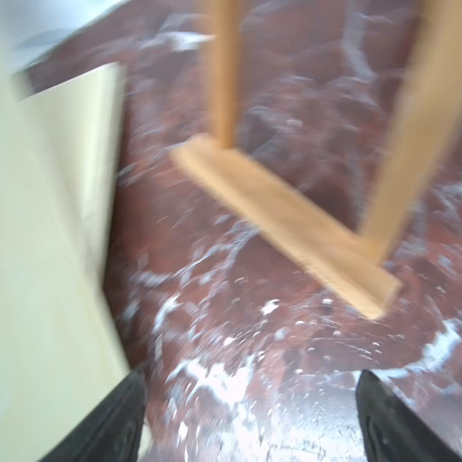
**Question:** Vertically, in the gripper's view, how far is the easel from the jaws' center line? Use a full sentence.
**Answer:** To line the gripper up with the easel in its own frame, it must move 37 mm up.

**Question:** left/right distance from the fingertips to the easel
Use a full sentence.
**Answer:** The TCP must translate sideways to align with the easel, by 21 mm left.

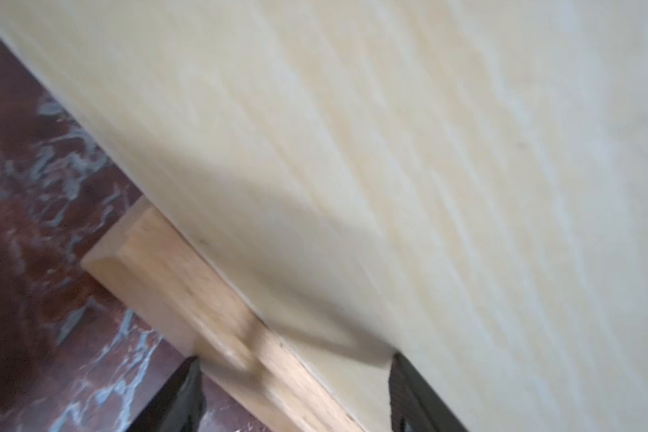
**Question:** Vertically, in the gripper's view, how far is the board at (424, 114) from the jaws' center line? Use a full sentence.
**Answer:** To line the gripper up with the board at (424, 114) in its own frame, it must move 76 mm up.

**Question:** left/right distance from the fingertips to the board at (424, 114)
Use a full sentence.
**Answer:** The TCP must translate sideways to align with the board at (424, 114), by 20 mm right.

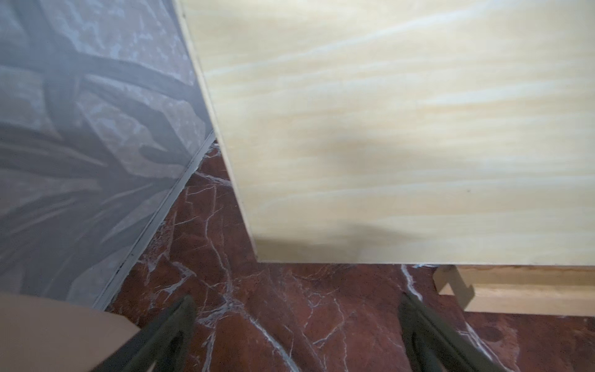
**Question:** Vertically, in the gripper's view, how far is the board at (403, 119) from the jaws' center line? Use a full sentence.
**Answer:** To line the gripper up with the board at (403, 119) in its own frame, it must move 73 mm up.

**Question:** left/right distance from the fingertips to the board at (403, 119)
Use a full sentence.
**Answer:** The TCP must translate sideways to align with the board at (403, 119), by 42 mm right.

